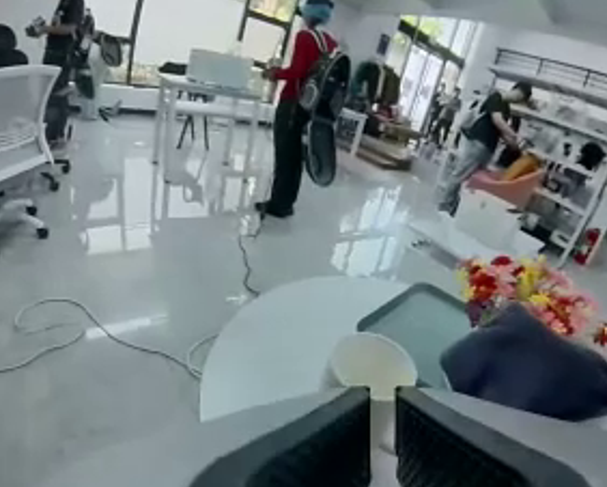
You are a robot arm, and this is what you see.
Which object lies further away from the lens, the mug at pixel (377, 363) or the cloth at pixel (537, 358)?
mug
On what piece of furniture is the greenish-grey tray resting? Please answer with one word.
Table
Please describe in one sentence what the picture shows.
The picture shows a bright indoor room with a glossy pale floor, where several people stand among white furniture and shelves, while a white table in the foreground holds various objects in front of a pair of black gripper jaws.
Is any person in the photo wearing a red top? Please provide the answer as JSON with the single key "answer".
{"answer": "yes"}
